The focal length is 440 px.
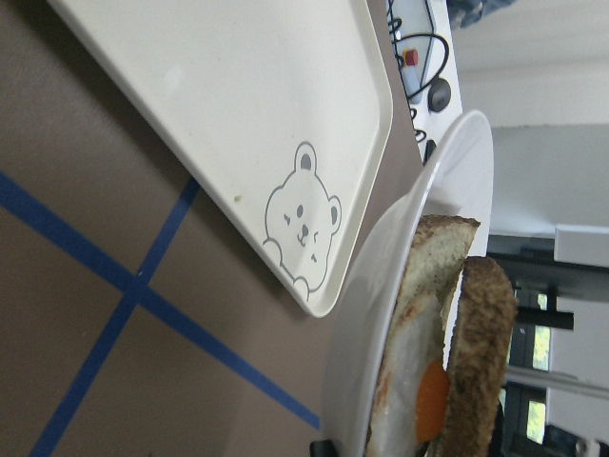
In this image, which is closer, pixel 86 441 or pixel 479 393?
pixel 479 393

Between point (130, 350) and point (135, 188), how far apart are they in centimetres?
8.0

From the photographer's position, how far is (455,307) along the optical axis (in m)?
0.179

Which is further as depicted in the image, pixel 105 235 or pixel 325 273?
pixel 325 273

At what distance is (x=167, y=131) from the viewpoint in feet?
0.731

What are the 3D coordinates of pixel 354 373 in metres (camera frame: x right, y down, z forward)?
(0.015, 0.044, 0.137)

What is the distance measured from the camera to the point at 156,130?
22.1 cm

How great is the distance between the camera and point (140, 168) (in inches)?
8.48

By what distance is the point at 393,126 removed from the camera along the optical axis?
1.846 ft

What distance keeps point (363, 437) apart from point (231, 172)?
187mm

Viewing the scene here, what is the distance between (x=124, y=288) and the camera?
212 millimetres

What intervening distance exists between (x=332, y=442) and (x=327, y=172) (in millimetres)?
284

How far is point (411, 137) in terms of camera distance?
25.08 inches

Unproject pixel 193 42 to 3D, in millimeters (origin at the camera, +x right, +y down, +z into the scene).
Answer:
(-60, -102, 239)

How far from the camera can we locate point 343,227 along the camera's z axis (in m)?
0.437

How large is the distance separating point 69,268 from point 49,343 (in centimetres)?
3.1

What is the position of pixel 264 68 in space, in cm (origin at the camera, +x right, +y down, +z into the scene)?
(-2.8, -11.0, 29.9)

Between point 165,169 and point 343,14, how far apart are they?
0.864ft

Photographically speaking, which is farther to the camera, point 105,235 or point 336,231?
point 336,231

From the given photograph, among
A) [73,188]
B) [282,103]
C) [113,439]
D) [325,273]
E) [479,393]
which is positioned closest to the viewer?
[479,393]

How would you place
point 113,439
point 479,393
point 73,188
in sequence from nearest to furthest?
1. point 479,393
2. point 73,188
3. point 113,439

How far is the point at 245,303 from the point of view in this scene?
30.3 cm

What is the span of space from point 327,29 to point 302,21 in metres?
0.045
